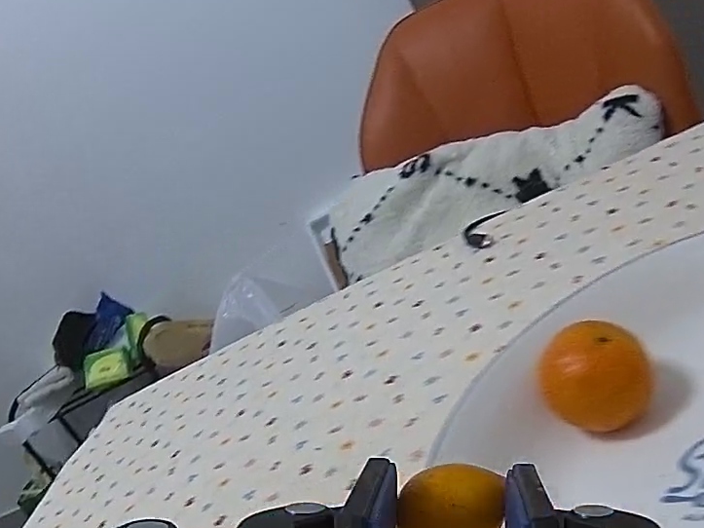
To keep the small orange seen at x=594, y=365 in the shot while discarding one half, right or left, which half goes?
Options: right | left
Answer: left
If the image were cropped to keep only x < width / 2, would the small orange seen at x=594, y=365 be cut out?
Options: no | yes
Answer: yes
